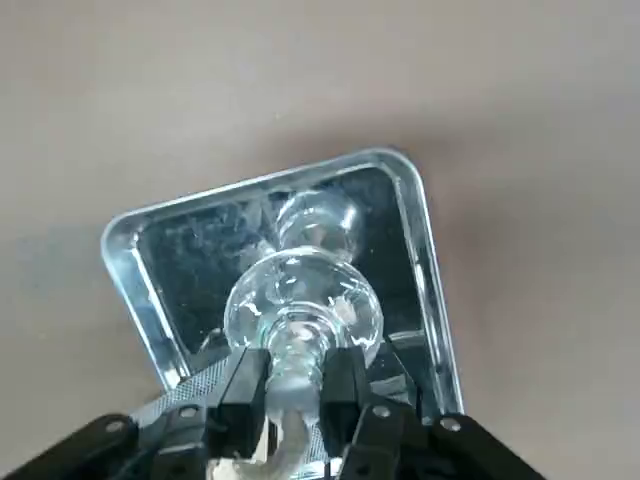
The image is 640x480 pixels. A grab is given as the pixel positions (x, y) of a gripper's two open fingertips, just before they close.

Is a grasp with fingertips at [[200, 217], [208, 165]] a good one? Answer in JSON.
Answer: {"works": false, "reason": "off_balance"}

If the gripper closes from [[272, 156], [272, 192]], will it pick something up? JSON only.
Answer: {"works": true}

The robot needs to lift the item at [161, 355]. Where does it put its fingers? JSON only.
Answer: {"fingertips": [[281, 146], [284, 199]]}

